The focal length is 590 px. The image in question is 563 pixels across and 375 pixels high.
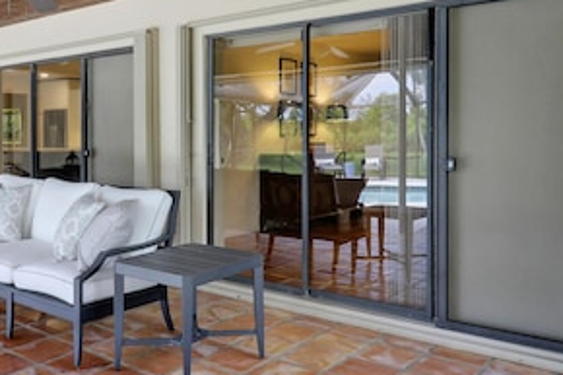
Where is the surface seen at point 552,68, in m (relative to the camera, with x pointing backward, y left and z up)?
(-3.51, -1.44, 0.66)

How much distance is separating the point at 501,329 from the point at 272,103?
7.40 feet

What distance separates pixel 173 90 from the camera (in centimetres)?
482

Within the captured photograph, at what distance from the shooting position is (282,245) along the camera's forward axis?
5.18m

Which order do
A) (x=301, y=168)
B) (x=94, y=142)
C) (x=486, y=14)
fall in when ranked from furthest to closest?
(x=94, y=142), (x=301, y=168), (x=486, y=14)

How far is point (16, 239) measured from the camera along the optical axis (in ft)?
12.9

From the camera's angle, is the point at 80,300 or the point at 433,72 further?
the point at 433,72

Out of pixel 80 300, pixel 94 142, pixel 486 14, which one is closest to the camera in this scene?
pixel 80 300

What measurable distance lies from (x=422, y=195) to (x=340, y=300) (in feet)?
3.01

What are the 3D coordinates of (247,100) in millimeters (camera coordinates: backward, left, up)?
(-4852, 306, 731)

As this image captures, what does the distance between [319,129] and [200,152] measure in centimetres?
99

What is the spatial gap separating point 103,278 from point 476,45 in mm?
2562

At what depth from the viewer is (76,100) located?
5.85m

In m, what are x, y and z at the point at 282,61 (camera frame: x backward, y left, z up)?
(-4.63, 0.02, 1.00)

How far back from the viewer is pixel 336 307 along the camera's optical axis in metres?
4.20

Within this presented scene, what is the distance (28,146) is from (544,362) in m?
5.36

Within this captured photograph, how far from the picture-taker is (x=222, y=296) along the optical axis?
4620 millimetres

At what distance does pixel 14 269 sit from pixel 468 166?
2.80 m

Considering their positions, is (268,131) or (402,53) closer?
(402,53)

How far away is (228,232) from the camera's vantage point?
16.5 feet

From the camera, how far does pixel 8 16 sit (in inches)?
221

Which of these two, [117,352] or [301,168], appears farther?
[301,168]

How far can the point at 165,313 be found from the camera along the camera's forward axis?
12.6 feet
